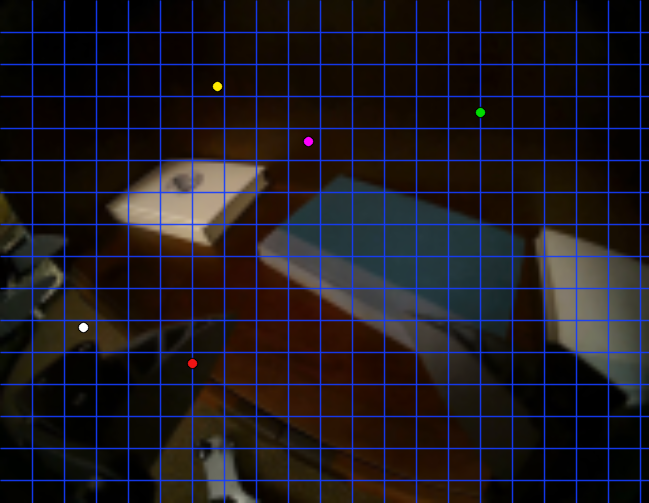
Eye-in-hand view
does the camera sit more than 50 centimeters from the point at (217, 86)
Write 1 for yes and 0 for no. 0
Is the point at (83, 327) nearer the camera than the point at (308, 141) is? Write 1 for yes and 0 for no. 0
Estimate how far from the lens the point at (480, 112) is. about 21.8 centimeters
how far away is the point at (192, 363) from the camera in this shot about 7.6 centimeters
